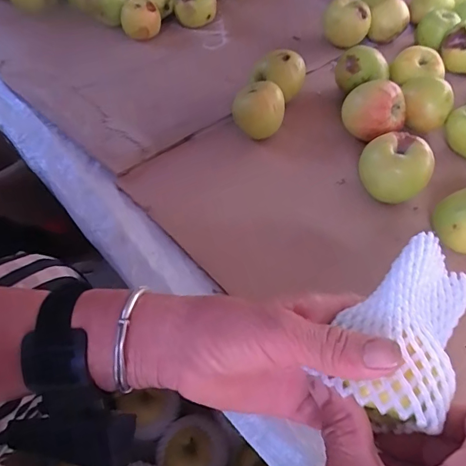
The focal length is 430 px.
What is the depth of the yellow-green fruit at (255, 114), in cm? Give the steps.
Edges: (258, 81), (258, 140)
True size ≈ 6.7 cm
Size in pixels = 140 - 81 = 59 px
Distance from the camera = focal length · true size / size in pixels = 430 · 6.7 / 59 = 48.8 cm
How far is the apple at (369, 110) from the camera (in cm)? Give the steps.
Edges: (341, 110), (405, 110)
True size ≈ 7.1 cm
Size in pixels = 405 - 341 = 64 px
Distance from the camera = focal length · true size / size in pixels = 430 · 7.1 / 64 = 47.7 cm
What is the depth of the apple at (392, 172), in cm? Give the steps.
Edges: (358, 167), (434, 167)
True size ≈ 7.6 cm
Size in pixels = 434 - 358 = 76 px
Distance from the camera = focal length · true size / size in pixels = 430 · 7.6 / 76 = 43.0 cm
